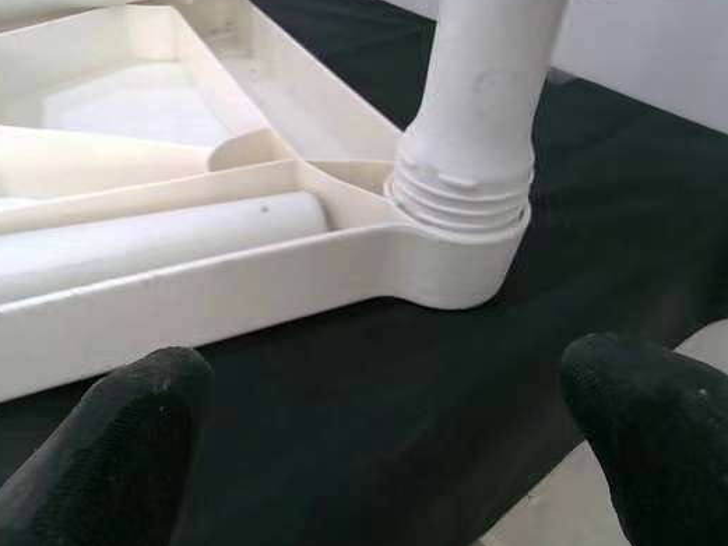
Depth estimate for the spot at pixel (x=439, y=144), please. Roughly is fine. Reply in plain English. -> Close to 18 centimeters.
Depth of the spot at pixel (x=503, y=247) from the viewer? Roughly is fine. Reply in plain English. -> The depth is 20 centimeters.
From the spot at pixel (x=102, y=426), how far is the spot at pixel (x=503, y=247)? Roughly is fine. Reply in plain English. -> I get 16 centimeters.
Please report the distance between the lens and the spot at pixel (x=236, y=233). Roughly is fine. Reply in plain English. -> It's roughly 19 centimeters from the lens.
Compare the spot at pixel (x=183, y=469) with the spot at pixel (x=243, y=150): which one is closer to the camera? Reply in plain English. -> The spot at pixel (x=183, y=469), I think.
Which is nearer in depth, the spot at pixel (x=171, y=212) or the spot at pixel (x=102, y=426)? Reply in plain English. -> Should be the spot at pixel (x=102, y=426).
What is the distance between the spot at pixel (x=439, y=144) and the spot at pixel (x=243, y=150), measured point to point? Roughly is fine. Reply in plain English. -> It comes to 9 centimeters.
